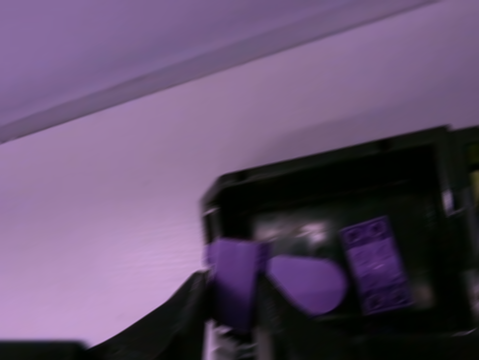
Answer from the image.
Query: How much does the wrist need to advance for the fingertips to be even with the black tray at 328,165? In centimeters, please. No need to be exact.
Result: 10
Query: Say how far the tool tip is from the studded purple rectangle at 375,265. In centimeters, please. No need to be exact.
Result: 15
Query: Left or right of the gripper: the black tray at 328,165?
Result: right
